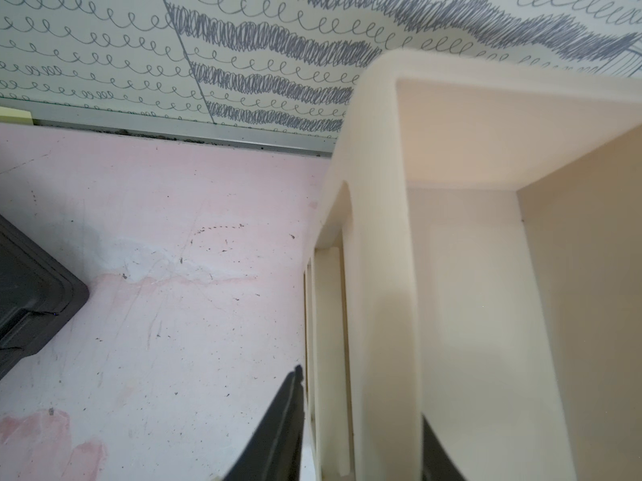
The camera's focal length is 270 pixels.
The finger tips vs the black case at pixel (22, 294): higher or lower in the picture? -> lower
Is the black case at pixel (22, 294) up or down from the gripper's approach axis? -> down
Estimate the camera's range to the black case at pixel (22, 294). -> 8.6 inches
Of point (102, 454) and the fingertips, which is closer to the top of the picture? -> the fingertips
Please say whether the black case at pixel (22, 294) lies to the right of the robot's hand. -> nope
